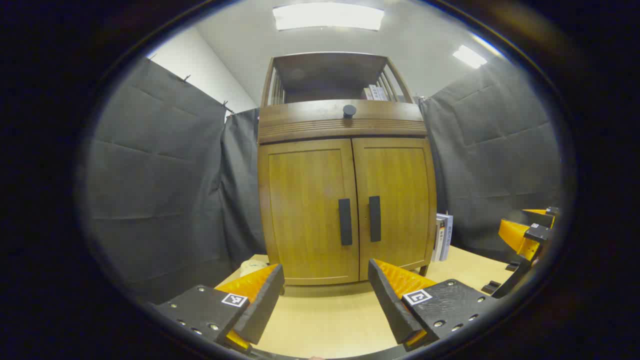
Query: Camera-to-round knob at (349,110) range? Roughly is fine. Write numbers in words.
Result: Forty centimetres.
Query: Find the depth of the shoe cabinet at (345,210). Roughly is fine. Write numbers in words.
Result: Forty centimetres.
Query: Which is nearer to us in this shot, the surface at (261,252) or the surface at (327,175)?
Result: The surface at (327,175).
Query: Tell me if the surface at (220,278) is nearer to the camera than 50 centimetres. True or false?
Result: False.
